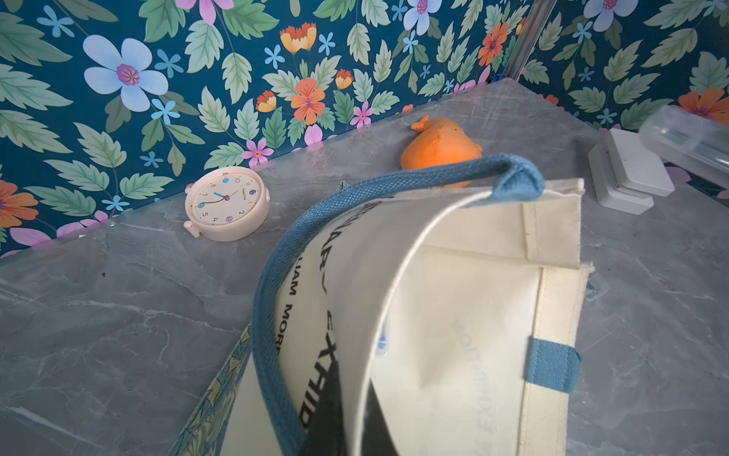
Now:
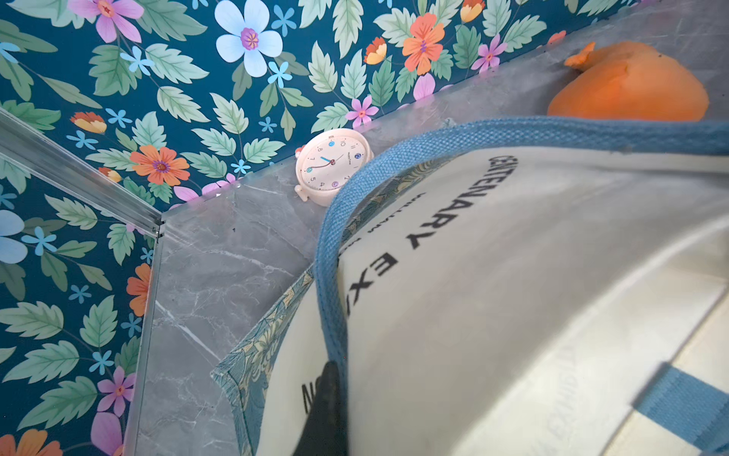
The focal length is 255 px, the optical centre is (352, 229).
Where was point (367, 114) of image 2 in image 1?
[263, 154]
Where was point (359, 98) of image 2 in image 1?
[253, 140]
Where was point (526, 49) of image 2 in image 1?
[388, 114]
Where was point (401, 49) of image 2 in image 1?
[289, 103]
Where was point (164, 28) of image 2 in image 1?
[10, 50]
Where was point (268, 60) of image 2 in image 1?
[151, 97]
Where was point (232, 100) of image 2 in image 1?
[105, 132]
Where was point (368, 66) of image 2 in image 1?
[260, 113]
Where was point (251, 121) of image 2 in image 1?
[130, 154]
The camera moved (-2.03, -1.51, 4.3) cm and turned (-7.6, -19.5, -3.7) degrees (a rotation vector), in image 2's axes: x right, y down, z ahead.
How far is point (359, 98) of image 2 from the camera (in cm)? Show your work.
Same point in image 1: (253, 140)
Lens distortion: small, but non-square pixels can throw off triangulation
Depth by eye ≈ 45.4 cm
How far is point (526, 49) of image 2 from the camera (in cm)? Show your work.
Same point in image 1: (388, 114)
Lens distortion: small, but non-square pixels can throw off triangulation
Depth by eye ≈ 46.3 cm
